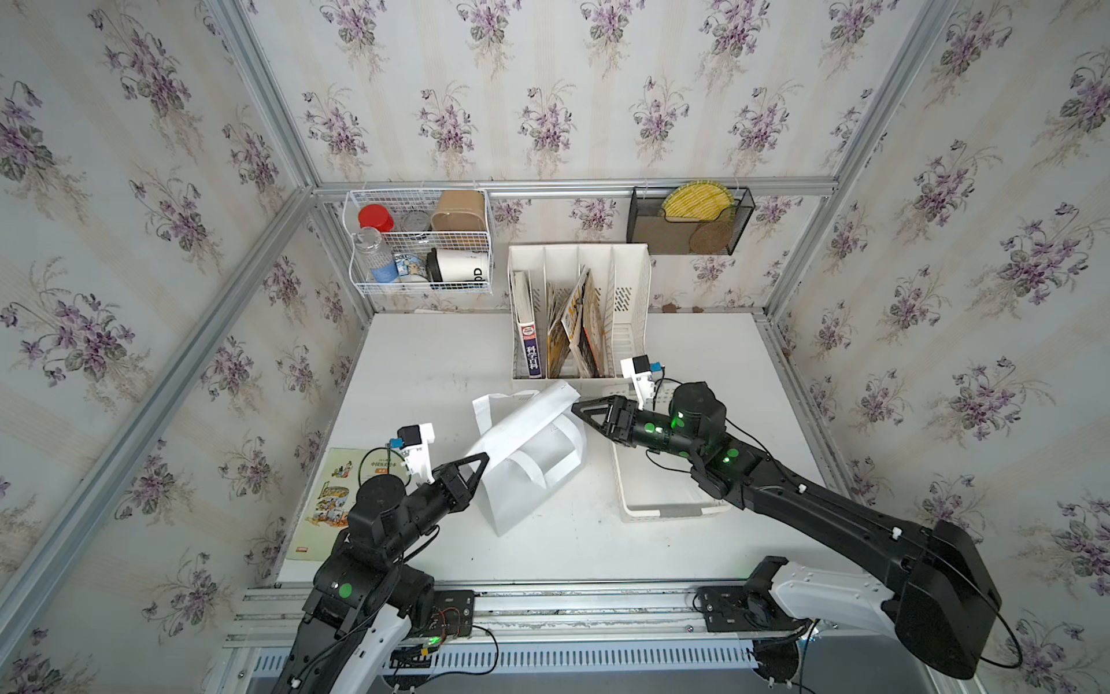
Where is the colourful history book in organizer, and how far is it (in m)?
(592, 347), 0.963 m
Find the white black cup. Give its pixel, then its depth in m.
(445, 265), 0.951 m
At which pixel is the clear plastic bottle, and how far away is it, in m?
(376, 259), 0.929 m
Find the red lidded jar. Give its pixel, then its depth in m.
(377, 216), 0.930 m
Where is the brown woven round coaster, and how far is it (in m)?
(706, 237), 0.988 m
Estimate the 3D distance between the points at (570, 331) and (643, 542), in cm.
44.5
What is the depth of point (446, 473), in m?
0.601
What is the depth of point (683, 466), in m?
0.922
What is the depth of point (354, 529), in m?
0.503
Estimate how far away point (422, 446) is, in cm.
62.9
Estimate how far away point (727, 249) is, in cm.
104.2
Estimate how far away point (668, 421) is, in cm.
63.9
